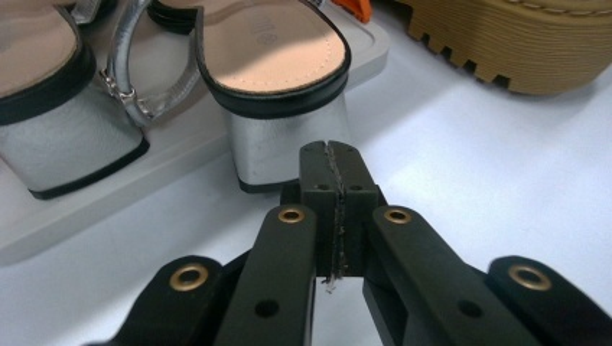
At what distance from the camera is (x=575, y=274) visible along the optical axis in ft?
0.416

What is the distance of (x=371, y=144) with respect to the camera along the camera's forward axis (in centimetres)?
16.3

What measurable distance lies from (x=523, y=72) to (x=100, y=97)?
0.205m

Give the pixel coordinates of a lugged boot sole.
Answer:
(520, 43)

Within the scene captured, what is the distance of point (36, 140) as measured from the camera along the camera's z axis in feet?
0.381

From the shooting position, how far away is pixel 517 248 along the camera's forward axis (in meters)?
0.133

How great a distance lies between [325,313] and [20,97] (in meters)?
0.129

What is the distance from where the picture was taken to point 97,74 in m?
0.129

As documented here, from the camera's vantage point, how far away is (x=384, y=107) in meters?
0.178

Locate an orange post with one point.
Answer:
(354, 6)

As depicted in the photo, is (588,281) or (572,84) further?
(572,84)

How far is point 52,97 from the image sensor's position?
0.352 ft

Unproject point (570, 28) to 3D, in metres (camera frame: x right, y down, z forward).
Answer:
(0.124, -0.068, 0.146)

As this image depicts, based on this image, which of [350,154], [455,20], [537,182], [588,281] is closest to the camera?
[350,154]

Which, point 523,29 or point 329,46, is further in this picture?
point 523,29

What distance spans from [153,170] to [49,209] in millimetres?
44

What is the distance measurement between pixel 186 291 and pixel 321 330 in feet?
0.250

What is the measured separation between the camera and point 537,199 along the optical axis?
14.5cm

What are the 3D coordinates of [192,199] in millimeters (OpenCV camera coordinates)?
(-53, 12, 146)
